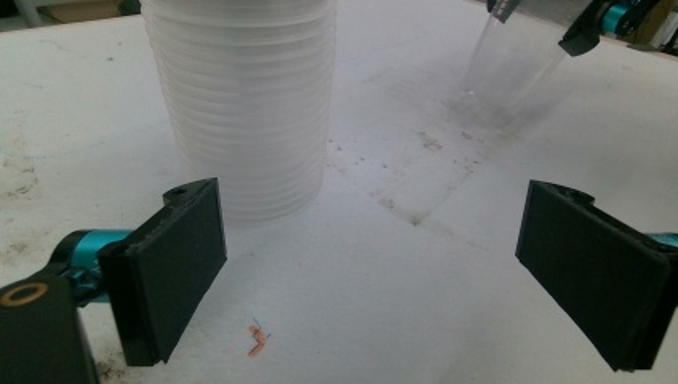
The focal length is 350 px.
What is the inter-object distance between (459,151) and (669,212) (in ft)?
0.406

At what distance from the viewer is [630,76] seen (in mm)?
377

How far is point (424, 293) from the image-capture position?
0.474ft

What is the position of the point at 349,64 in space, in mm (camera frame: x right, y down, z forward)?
(9, -115, 315)

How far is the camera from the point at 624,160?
9.48 inches

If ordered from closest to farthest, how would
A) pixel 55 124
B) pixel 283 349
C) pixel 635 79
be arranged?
pixel 283 349 < pixel 55 124 < pixel 635 79

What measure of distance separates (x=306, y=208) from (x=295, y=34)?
0.085 m

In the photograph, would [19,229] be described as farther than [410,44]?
No

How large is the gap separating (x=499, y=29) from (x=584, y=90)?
6.15 inches

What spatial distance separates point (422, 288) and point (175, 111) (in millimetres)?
124

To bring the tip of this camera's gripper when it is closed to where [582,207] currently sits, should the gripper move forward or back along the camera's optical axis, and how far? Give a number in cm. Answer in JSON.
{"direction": "back", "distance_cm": 3.4}

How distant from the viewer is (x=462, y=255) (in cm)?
16.2

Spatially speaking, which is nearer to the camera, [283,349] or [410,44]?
[283,349]

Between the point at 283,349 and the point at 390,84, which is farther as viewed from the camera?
the point at 390,84

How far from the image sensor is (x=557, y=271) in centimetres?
8.6

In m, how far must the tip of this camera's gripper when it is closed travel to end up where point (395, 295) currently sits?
0.047

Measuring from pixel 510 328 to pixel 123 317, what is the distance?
0.134 metres

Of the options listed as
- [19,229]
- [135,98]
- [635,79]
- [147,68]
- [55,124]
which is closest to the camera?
[19,229]

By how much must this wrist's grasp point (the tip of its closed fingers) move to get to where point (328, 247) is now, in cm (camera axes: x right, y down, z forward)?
(-1.4, 1.7, 4.4)

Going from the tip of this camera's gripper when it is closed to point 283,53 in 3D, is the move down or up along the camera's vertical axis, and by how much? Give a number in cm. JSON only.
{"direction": "up", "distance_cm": 5.4}

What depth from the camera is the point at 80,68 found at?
26.0cm

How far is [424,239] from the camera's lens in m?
0.167

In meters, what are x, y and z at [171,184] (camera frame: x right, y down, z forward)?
(-0.086, -0.004, 0.177)

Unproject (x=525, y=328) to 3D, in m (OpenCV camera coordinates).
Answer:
(0.074, 0.054, 0.137)

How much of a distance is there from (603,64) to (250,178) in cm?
44.6

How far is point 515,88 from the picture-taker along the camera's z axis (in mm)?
256

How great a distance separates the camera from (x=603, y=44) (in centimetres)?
46.0
